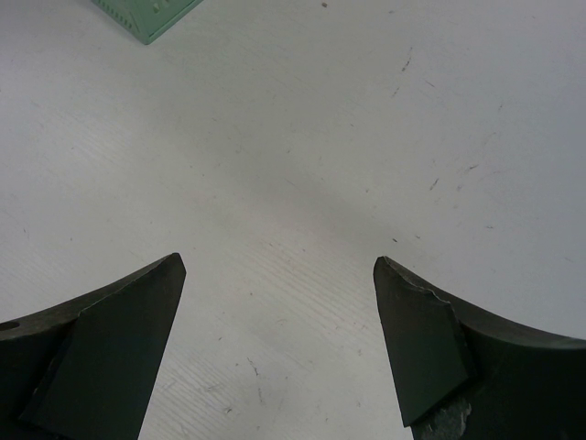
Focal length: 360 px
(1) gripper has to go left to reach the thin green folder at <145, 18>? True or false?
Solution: true
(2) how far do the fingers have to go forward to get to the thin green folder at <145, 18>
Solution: 11.4 in
